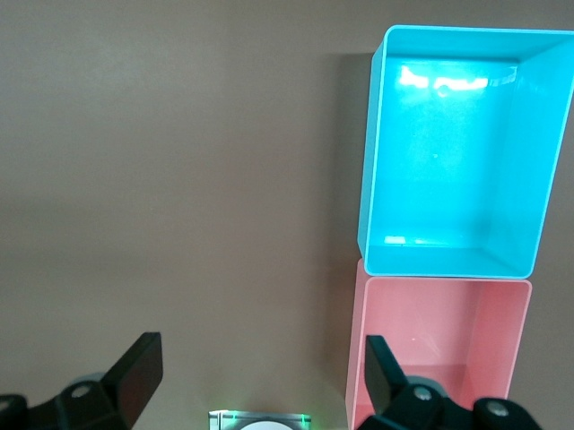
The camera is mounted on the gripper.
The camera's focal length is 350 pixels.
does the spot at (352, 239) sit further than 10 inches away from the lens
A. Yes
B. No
A. Yes
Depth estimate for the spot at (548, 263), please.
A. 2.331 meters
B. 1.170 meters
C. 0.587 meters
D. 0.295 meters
C. 0.587 meters
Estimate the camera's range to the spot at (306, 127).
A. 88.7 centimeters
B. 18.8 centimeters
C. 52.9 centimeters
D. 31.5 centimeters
C. 52.9 centimeters
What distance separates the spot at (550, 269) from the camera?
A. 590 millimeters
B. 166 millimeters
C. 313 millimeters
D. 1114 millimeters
A. 590 millimeters
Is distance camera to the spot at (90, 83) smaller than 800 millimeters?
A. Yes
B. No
A. Yes
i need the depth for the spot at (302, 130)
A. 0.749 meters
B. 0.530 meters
B. 0.530 meters
